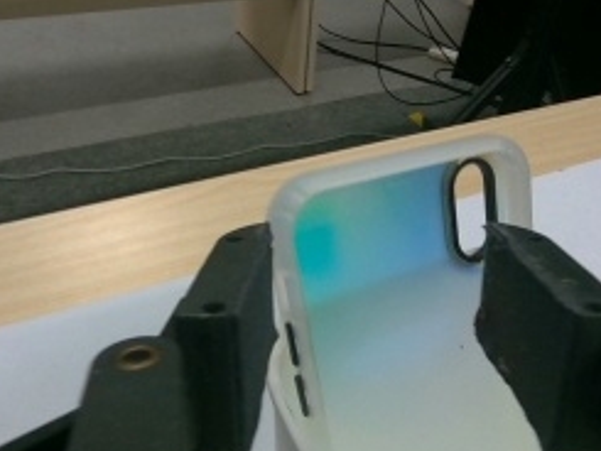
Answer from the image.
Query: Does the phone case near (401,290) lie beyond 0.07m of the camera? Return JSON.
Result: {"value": true}
